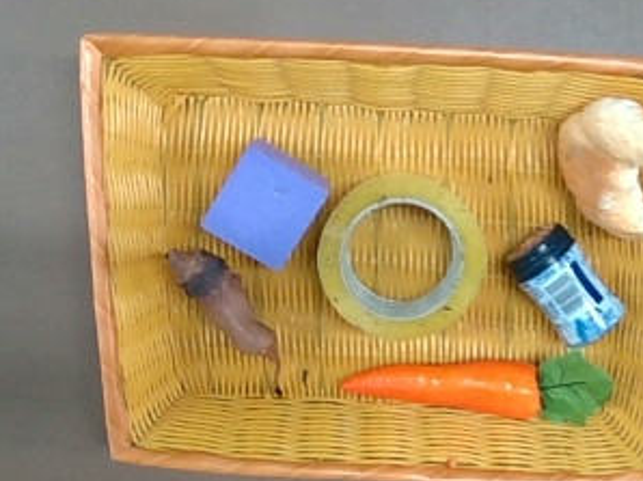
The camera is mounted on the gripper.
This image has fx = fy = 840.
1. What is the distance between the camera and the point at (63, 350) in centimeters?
63.4 cm.
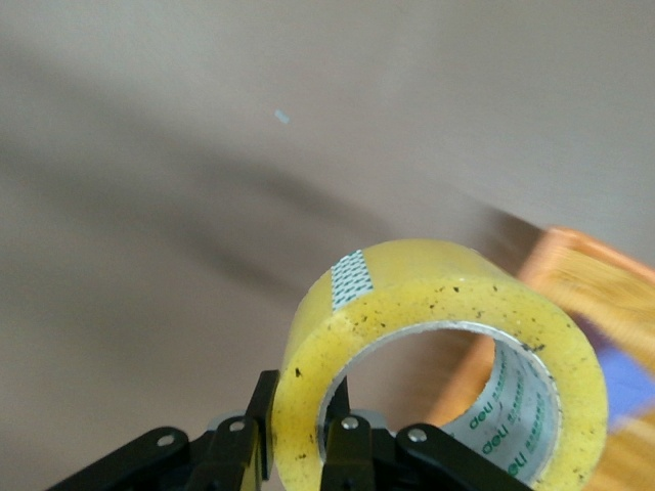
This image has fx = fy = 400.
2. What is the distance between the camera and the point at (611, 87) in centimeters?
32.9 cm.
